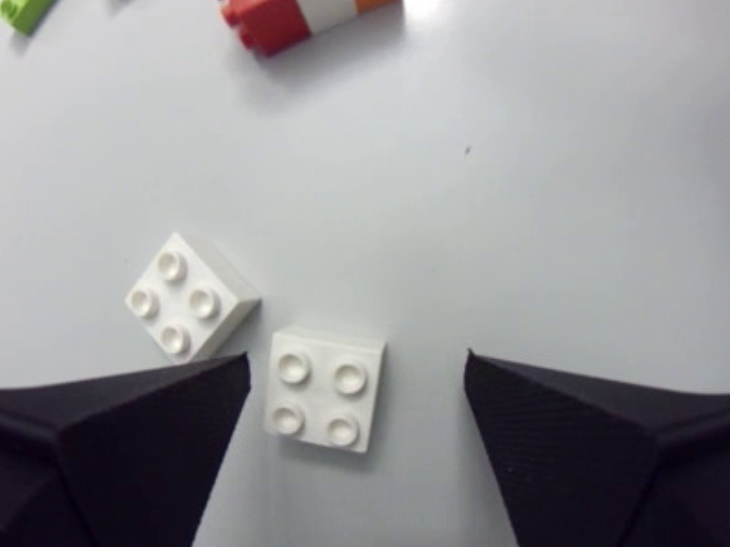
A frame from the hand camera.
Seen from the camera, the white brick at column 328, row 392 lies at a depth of 112mm.
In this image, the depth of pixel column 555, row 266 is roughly 124mm.
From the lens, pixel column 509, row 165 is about 126mm away.
